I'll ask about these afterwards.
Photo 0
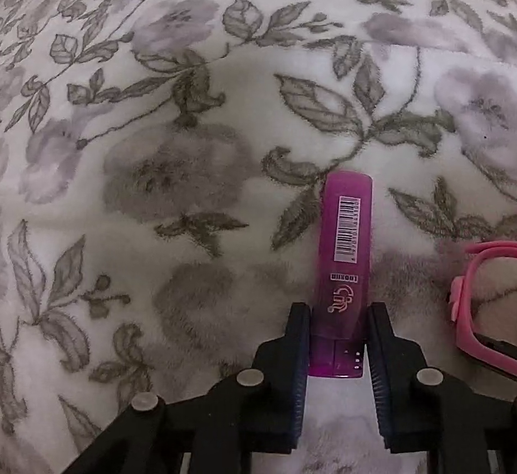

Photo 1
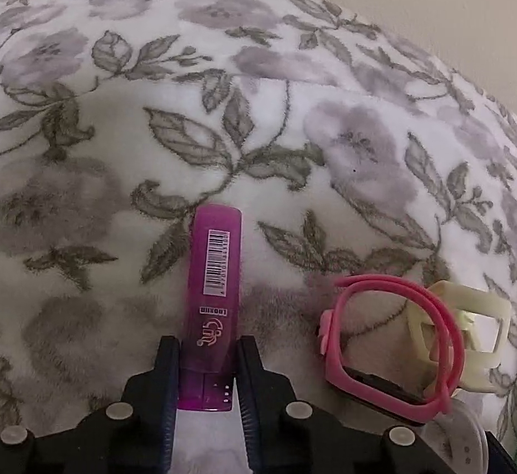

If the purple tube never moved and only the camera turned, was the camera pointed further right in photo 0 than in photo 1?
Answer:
No
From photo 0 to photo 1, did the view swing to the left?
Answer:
No
